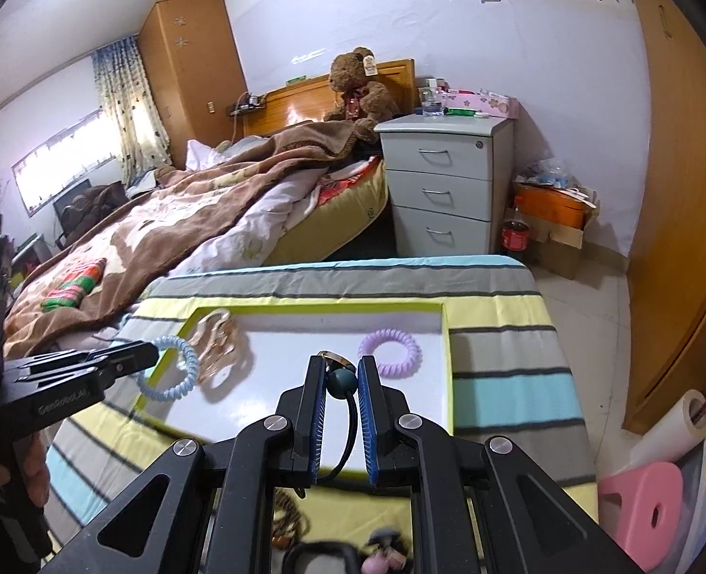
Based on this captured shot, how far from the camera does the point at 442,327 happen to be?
25.8cm

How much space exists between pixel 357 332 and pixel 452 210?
77.9cm

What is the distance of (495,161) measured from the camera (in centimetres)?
77.3

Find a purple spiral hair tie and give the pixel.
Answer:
[391,348]

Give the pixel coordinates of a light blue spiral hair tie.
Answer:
(183, 368)

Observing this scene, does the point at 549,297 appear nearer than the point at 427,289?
No

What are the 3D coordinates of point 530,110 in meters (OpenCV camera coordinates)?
(0.734, -0.716, 0.881)

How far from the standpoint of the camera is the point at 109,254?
0.771 m

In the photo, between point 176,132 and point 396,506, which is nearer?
point 396,506

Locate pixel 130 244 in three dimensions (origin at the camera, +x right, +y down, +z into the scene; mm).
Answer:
(-802, -160, 838)

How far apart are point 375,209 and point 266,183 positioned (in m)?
0.404

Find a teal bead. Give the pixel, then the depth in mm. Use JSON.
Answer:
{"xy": [341, 384], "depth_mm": 117}

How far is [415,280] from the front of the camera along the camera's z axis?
0.339 meters

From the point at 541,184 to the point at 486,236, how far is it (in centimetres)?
35.9

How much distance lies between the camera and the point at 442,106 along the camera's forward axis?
911 mm

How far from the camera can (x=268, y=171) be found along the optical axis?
97.7 cm

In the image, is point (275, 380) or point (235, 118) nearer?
point (275, 380)

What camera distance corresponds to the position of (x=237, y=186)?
1007mm

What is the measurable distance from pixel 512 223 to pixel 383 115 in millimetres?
632

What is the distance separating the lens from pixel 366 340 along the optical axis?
0.888 feet
